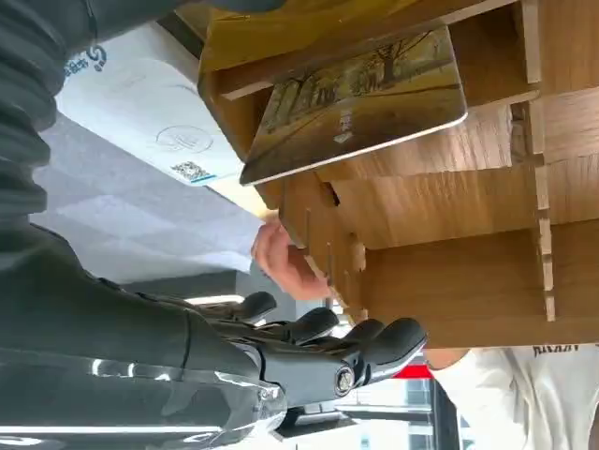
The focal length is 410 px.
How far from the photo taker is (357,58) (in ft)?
0.395

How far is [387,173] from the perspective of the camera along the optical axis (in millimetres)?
191

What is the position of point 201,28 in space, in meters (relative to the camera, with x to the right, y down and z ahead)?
(-0.045, -0.090, 0.188)

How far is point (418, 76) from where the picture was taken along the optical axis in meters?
0.098

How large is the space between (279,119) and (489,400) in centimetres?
75.1

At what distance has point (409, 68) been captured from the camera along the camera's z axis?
103 mm

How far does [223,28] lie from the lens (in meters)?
0.143

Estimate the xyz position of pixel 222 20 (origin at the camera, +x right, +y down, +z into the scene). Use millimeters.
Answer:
(-27, -72, 144)

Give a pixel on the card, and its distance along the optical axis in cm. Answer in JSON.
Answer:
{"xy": [361, 99], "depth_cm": 10.4}

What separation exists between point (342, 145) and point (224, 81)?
0.071 m

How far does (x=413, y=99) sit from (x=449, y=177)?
0.381 ft

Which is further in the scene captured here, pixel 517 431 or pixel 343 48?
pixel 517 431

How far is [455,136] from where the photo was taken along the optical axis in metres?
0.157

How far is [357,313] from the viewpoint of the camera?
229 mm

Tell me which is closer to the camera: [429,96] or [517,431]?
[429,96]

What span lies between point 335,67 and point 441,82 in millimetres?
41

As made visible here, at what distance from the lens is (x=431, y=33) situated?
0.356 ft
